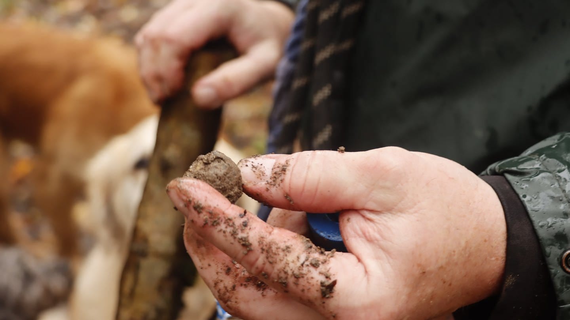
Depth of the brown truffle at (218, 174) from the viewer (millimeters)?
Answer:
278
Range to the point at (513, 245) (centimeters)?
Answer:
26.4
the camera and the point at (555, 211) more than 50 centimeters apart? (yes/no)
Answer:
No.
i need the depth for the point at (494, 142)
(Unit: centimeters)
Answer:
32.2
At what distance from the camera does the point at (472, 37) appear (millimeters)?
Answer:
330
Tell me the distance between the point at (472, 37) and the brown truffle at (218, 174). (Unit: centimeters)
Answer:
14.2
